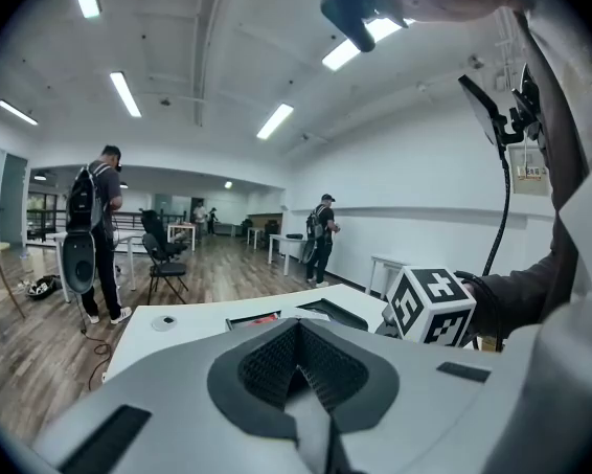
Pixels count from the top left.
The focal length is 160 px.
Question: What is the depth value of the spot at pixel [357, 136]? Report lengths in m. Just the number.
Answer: 2.668

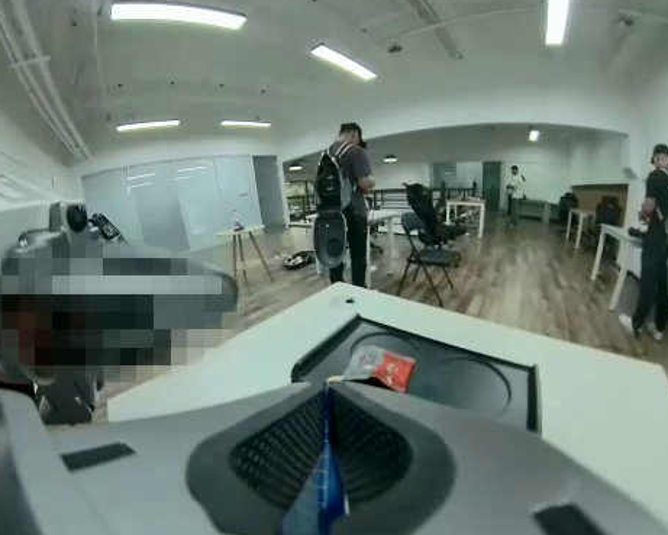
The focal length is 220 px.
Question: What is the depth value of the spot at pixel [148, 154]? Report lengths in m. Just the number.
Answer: 3.662

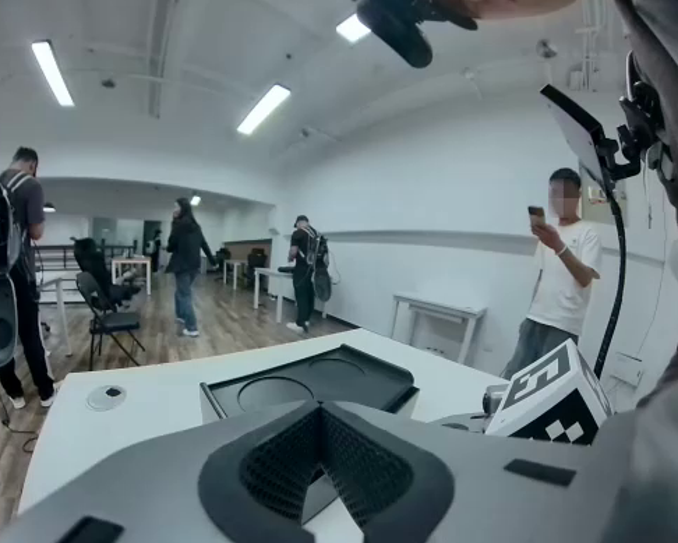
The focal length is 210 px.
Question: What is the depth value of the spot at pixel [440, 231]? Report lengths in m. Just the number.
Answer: 2.282

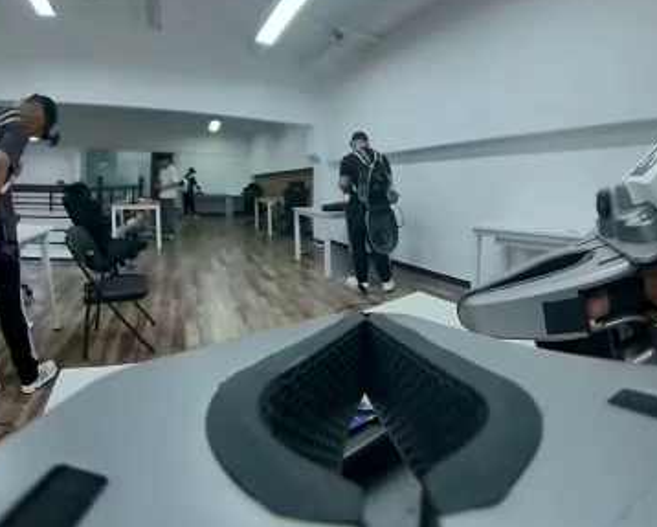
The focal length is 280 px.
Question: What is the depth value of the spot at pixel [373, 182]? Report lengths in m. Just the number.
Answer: 2.538

